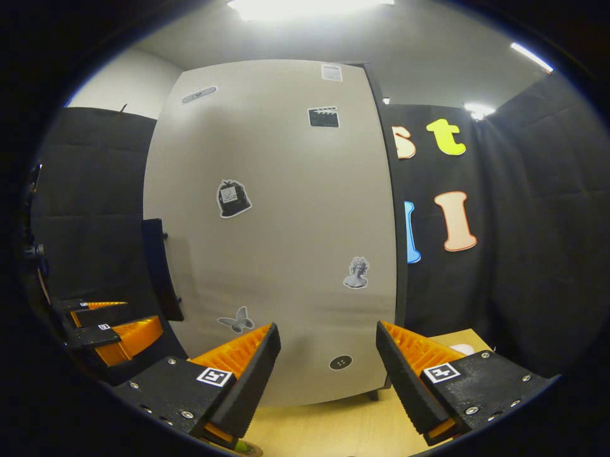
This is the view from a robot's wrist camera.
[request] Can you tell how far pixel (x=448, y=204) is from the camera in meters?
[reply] 0.719
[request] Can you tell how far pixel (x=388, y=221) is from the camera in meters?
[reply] 0.256
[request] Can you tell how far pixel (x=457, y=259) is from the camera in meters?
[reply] 0.673
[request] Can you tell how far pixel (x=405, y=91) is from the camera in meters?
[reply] 0.860
